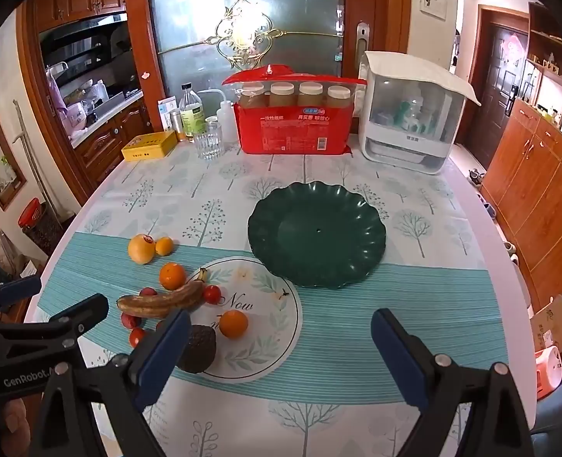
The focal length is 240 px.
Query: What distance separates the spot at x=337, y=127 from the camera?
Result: Roughly 54 cm.
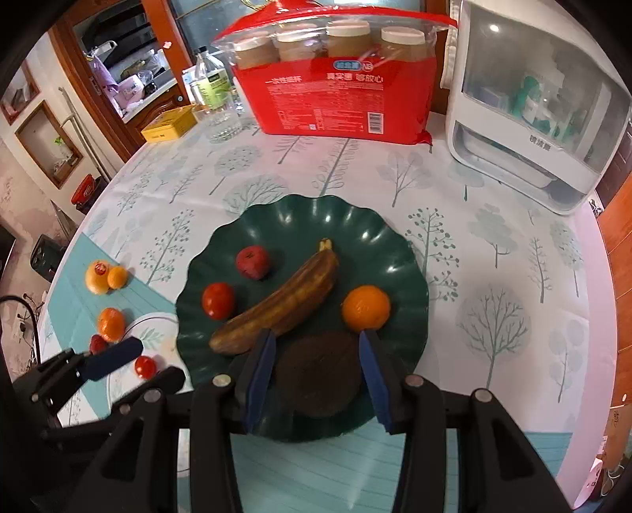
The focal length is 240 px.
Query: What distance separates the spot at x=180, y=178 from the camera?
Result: Roughly 37 cm.
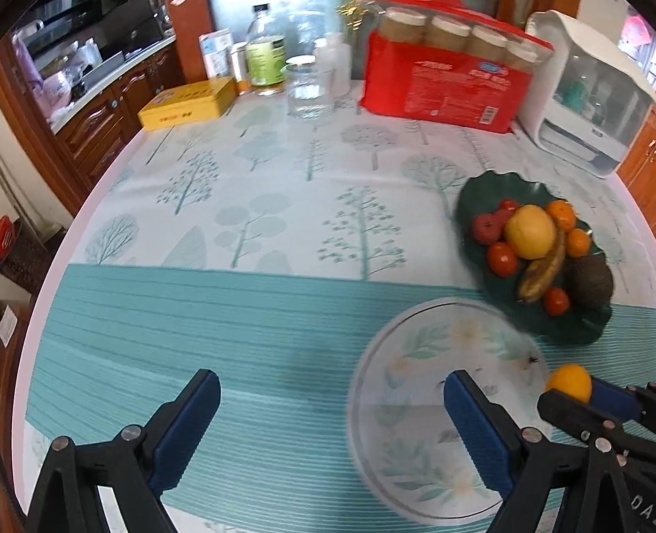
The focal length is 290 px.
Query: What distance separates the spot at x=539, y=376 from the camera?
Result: Roughly 21 cm.
